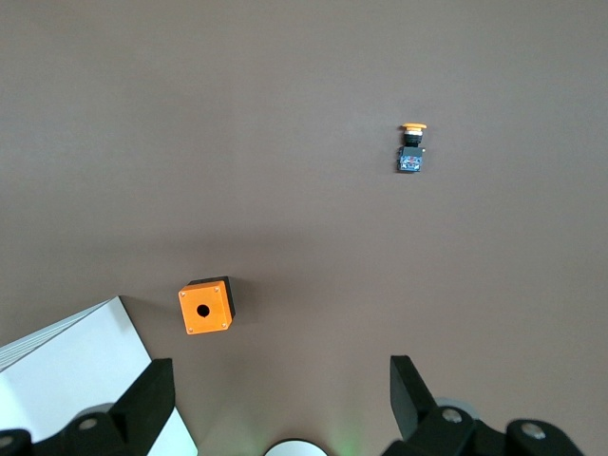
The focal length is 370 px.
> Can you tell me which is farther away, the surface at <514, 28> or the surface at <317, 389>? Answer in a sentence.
The surface at <317, 389> is further away.
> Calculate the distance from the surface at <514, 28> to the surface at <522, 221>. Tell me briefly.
Best guess: 12.6 inches.
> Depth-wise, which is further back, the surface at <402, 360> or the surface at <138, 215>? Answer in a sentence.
The farther one is the surface at <138, 215>.
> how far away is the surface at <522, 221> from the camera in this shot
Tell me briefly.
25.1 inches from the camera.
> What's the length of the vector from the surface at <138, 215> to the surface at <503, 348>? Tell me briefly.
About 28.0 inches apart.
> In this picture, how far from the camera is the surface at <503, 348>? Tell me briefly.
About 26.6 inches from the camera.
